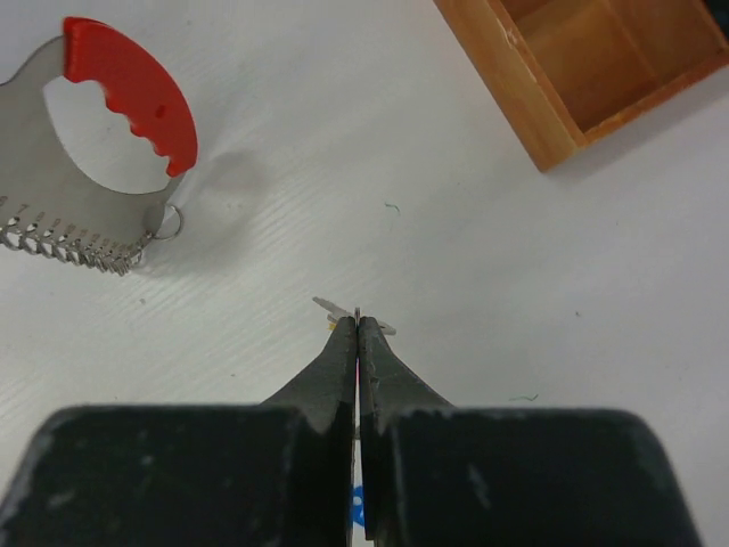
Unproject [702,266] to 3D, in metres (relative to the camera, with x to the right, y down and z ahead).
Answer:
(0.200, -0.005, 0.260)

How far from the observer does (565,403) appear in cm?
25.9

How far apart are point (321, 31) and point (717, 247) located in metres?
0.269

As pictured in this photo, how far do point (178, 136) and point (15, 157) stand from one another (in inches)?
3.04

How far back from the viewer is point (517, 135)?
261 mm

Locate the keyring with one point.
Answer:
(166, 222)

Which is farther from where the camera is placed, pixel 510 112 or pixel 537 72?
pixel 510 112

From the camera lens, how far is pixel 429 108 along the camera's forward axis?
264mm

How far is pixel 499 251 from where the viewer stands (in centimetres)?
26.1

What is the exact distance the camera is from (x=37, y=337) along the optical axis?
26.3 cm

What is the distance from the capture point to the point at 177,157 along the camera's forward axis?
0.225 m

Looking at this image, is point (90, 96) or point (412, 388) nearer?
point (412, 388)

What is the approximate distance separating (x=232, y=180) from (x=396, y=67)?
0.119 m

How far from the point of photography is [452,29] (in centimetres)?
26.3

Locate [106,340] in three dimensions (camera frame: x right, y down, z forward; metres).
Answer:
(-0.153, 0.039, 0.262)

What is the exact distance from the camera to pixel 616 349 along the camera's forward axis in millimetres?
259

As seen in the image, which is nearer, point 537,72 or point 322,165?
point 537,72

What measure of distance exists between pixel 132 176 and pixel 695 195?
1.102 ft
